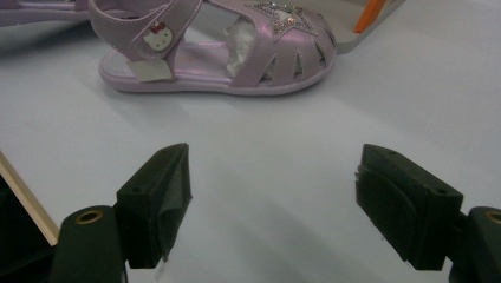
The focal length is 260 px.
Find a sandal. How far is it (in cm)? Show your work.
Location: (157, 63)
Edge pixels: (114, 47), (334, 47)
Apparent span = 334 − 114 = 220 px
True span ≈ 15.0 cm
Depth = focal length × true span / apparent span = 260 × 15.0 / 220 = 17.7 cm
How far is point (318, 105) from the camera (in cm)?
18.8
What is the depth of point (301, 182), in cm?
14.7
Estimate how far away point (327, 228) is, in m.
0.131
